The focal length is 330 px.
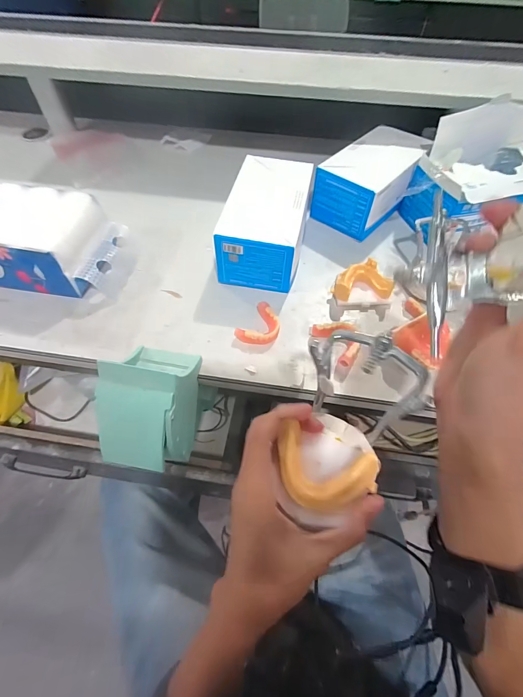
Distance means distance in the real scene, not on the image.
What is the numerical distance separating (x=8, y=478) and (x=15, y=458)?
0.86 meters

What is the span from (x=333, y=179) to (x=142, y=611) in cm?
65.0

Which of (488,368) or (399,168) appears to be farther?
(399,168)

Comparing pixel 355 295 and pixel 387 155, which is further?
pixel 387 155

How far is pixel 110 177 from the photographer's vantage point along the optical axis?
63.5 centimetres

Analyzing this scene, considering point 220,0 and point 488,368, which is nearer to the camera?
point 488,368

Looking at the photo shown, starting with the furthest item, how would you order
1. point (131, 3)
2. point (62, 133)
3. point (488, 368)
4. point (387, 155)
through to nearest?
point (131, 3) > point (62, 133) > point (387, 155) > point (488, 368)

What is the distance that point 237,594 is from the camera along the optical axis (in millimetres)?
217

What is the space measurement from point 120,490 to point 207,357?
34.7 centimetres

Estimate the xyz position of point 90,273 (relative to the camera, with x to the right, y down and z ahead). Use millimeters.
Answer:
(-217, -96, 421)

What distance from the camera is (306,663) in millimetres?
367

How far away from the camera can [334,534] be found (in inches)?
8.65

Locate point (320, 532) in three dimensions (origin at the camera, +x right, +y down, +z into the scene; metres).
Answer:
(0.039, 0.122, 0.220)

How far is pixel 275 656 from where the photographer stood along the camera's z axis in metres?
0.37

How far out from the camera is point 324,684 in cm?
35.8

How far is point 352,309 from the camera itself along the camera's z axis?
0.44 metres

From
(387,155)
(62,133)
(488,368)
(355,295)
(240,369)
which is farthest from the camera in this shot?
(62,133)

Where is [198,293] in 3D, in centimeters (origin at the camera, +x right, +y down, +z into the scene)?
(-8.6, -7.5, 45.4)

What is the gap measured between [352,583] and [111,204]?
0.69m

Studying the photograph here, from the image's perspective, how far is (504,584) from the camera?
0.23 m

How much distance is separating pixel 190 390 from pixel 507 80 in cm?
66.5

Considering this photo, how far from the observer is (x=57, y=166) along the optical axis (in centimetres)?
62.2
